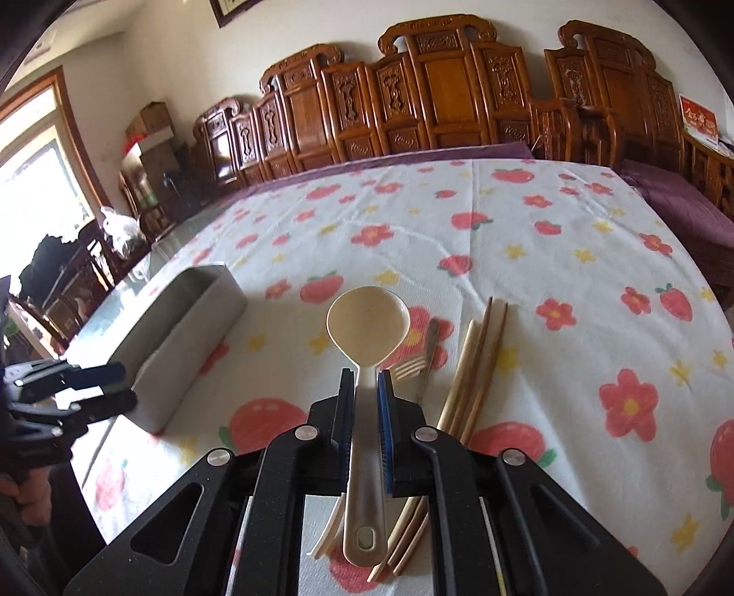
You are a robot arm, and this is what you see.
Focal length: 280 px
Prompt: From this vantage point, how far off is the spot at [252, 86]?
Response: roughly 1164mm

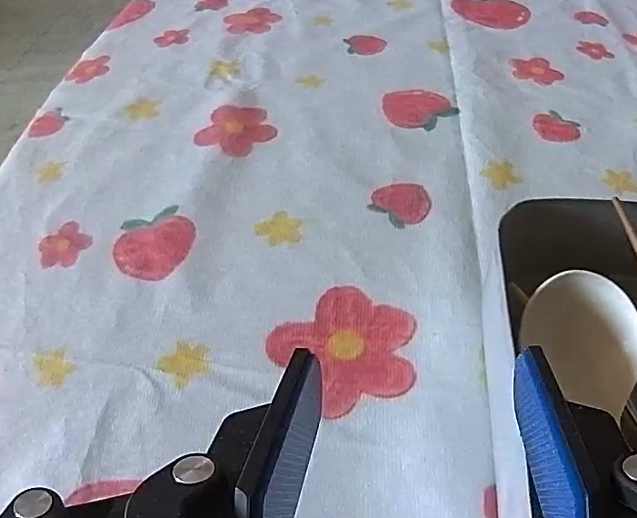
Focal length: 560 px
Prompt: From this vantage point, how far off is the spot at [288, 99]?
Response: roughly 393mm

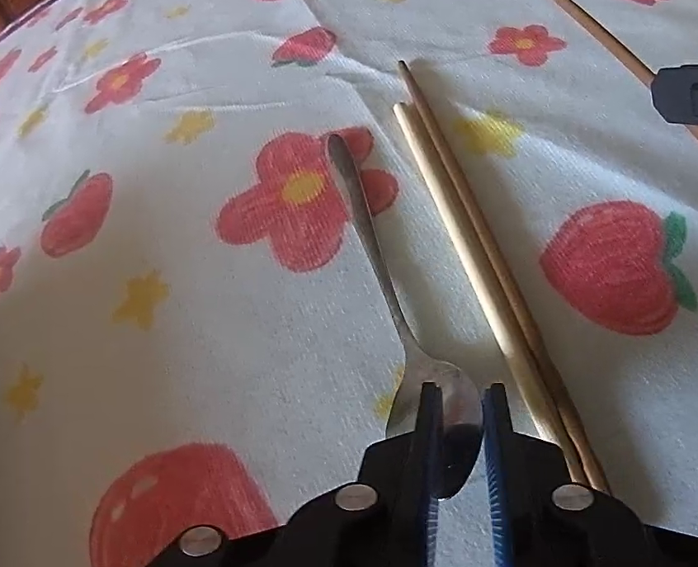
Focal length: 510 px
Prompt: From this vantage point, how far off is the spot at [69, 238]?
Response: roughly 220mm

